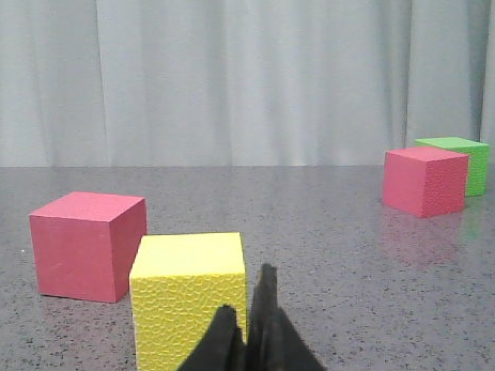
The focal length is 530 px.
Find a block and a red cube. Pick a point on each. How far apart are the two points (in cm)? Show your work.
Block: at (87, 233), depth ≈ 35.3 cm
Red cube: at (423, 180), depth ≈ 52.8 cm
Difference across the image ≈ 28.5 cm
Depth difference = 52.8 - 35.3 = 17.5 cm
Straight-line distance = √(difference across the image² + depth difference²) = √(28.5² + 17.5²) = 33.4 cm
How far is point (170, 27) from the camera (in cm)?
71.9
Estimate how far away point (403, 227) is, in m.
0.515
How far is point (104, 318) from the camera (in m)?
0.348
